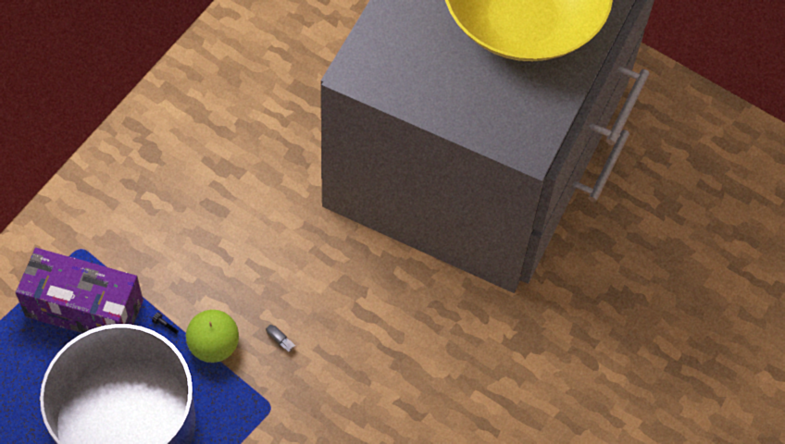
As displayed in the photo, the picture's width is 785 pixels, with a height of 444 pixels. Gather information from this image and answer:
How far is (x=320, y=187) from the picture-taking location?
79.49 inches

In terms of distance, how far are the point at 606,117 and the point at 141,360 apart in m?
0.658

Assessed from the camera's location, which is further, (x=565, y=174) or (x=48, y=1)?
(x=48, y=1)

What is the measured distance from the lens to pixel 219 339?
73.12 inches

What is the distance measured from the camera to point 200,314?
1876 millimetres

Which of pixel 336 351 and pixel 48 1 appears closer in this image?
pixel 336 351

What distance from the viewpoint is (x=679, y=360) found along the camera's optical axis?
1925 mm

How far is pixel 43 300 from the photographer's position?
185.3 centimetres

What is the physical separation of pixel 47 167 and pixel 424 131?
1.492m

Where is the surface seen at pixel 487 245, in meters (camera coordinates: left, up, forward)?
(-0.114, -0.028, 1.886)

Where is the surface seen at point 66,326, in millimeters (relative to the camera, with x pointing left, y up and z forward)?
(397, -128, 1909)

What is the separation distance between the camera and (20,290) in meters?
1.857

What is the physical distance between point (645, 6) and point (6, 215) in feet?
5.128

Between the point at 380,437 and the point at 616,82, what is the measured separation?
0.519 meters

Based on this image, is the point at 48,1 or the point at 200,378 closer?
the point at 200,378

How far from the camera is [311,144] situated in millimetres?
2048

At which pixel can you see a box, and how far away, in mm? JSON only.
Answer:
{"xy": [77, 292], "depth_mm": 1859}

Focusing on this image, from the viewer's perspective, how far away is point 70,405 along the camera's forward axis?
186.5cm
